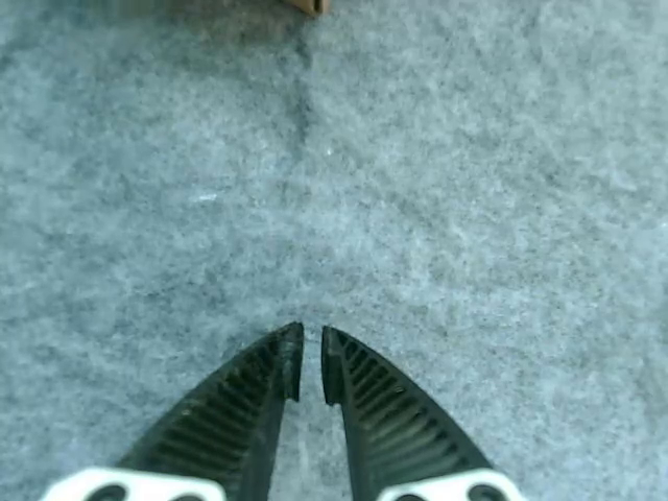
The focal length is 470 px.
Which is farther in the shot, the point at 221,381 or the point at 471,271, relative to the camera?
the point at 471,271

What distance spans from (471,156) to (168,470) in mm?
114

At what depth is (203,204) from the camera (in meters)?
0.134

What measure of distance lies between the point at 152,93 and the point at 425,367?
112 millimetres

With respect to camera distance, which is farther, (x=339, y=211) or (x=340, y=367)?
(x=339, y=211)

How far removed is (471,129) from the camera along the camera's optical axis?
0.145 m

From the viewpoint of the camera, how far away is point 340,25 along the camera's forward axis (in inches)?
5.71

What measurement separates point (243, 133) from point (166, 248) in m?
0.040

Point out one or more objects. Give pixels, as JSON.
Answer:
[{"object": "box", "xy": [304, 5]}]

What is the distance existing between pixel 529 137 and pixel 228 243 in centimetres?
9.7

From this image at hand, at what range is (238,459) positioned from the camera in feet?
0.271

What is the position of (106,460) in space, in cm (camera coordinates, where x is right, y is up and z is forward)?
(-6.3, -5.5, 12.3)

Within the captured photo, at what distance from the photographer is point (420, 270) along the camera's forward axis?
138 mm

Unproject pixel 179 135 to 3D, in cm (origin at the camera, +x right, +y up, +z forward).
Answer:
(-4.8, 3.3, 13.6)

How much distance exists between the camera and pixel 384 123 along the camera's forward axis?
14.2cm

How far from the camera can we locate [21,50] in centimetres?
13.5

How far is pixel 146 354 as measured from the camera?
0.127m

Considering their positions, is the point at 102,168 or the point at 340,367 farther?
the point at 102,168
